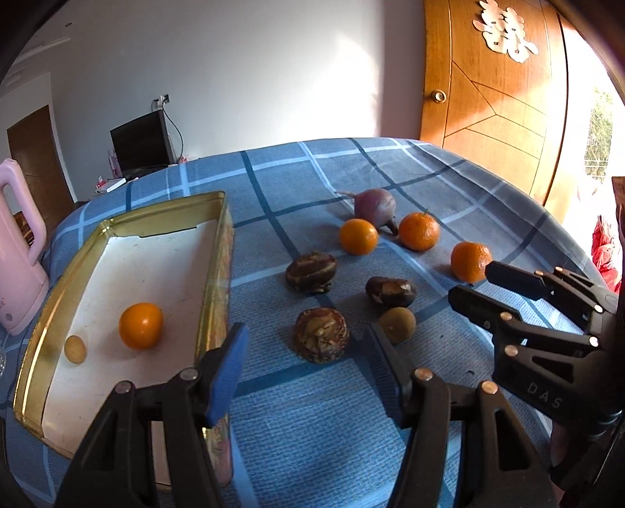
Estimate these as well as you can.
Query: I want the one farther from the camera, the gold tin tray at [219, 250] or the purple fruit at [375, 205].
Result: The purple fruit is the more distant one.
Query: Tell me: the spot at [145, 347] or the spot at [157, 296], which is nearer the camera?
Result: The spot at [145, 347] is closest.
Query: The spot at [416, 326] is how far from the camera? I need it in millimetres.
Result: Looks like 174 mm.
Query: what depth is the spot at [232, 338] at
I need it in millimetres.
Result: Looks like 101 mm.
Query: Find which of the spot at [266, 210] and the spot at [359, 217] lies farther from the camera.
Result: the spot at [266, 210]
